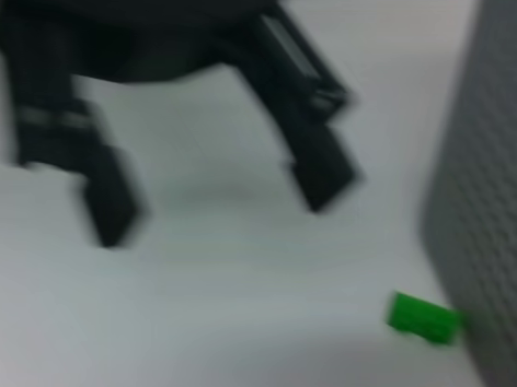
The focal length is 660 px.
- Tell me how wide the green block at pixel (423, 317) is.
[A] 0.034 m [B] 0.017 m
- B
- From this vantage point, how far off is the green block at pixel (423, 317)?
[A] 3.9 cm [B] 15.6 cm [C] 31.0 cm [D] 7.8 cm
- C
